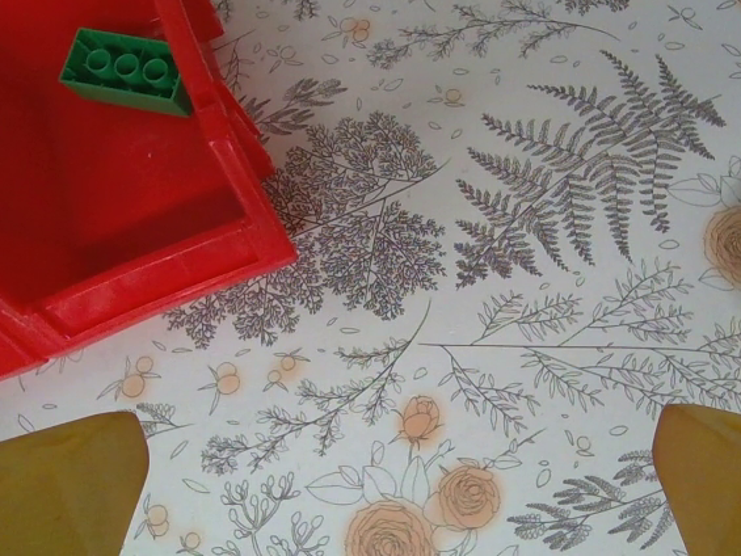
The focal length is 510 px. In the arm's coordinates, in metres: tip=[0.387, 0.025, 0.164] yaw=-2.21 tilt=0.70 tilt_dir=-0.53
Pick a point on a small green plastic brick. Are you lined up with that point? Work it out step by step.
Small green plastic brick: at (123, 72)
Spot straight below the gripper: (429, 400)
Gap right in the picture ≈ -0.151 m
Gap up in the picture ≈ 0.164 m
Picture right, in the arm's axes = (cos(yaw), sin(yaw)) = (cos(-2.21), sin(-2.21)) = (-0.597, -0.803)
Picture up, in the arm's axes = (-sin(yaw), cos(yaw)) = (0.803, -0.597)
Move = gap right × picture right + gap up × picture up = -0.151 × (-0.597, -0.803) + 0.164 × (0.803, -0.597) = (0.222, 0.023) m
Goal = tip + move = (0.387, 0.025) + (0.222, 0.023) = (0.609, 0.048) m
Distance to move = √(0.222² + 0.023²) = 0.223 m
Lined up (within 0.02 m)? 0.223 ≥ 0.02, so no
